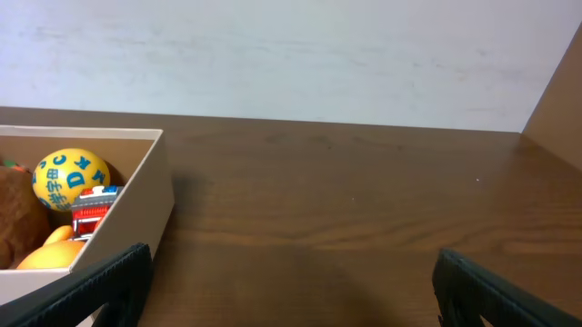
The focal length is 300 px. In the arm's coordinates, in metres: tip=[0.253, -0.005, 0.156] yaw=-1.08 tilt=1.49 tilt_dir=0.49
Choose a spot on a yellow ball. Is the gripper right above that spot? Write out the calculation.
Yellow ball: pixel (71, 171)
Going straight down, the gripper lands: below the picture
Error right in the picture ~ -0.201 m
Error up in the picture ~ 0.164 m
Picture right, in the arm's axes = (cos(yaw), sin(yaw)) = (cos(-1.08), sin(-1.08)) = (0.471, -0.882)
Picture up, in the arm's axes = (-sin(yaw), cos(yaw)) = (0.882, 0.471)
Move = error right * picture right + error up * picture up = -0.201 * (0.471, -0.882) + 0.164 * (0.882, 0.471) = (0.050, 0.255) m
Goal = tip + move = (0.253, -0.005) + (0.050, 0.255) = (0.303, 0.250) m
Length of the move = sqrt(0.050**2 + 0.255**2) = 0.260 m
Lined up (within 0.02 m)? 0.260 >= 0.02, so no
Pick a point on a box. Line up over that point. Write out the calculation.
Box: pixel (130, 148)
Going straight down, the gripper lands: below the picture
Error right in the picture ~ -0.172 m
Error up in the picture ~ 0.218 m
Picture right, in the arm's axes = (cos(yaw), sin(yaw)) = (cos(-1.08), sin(-1.08)) = (0.471, -0.882)
Picture up, in the arm's axes = (-sin(yaw), cos(yaw)) = (0.882, 0.471)
Move = error right * picture right + error up * picture up = -0.172 * (0.471, -0.882) + 0.218 * (0.882, 0.471) = (0.111, 0.254) m
Goal = tip + move = (0.253, -0.005) + (0.111, 0.254) = (0.364, 0.249) m
Length of the move = sqrt(0.111**2 + 0.254**2) = 0.277 m
Lined up before the move (within 0.02 m)? 0.277 >= 0.02, so no
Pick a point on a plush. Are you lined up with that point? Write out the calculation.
Plush: pixel (25, 230)
Going straight down, the gripper lands: below the picture
Error right in the picture ~ -0.223 m
Error up in the picture ~ 0.120 m
Picture right, in the arm's axes = (cos(yaw), sin(yaw)) = (cos(-1.08), sin(-1.08)) = (0.471, -0.882)
Picture up, in the arm's axes = (-sin(yaw), cos(yaw)) = (0.882, 0.471)
Move = error right * picture right + error up * picture up = -0.223 * (0.471, -0.882) + 0.120 * (0.882, 0.471) = (0.001, 0.253) m
Goal = tip + move = (0.253, -0.005) + (0.001, 0.253) = (0.254, 0.248) m
Length of the move = sqrt(0.001**2 + 0.253**2) = 0.253 m
Lined up (within 0.02 m)? 0.253 >= 0.02, so no
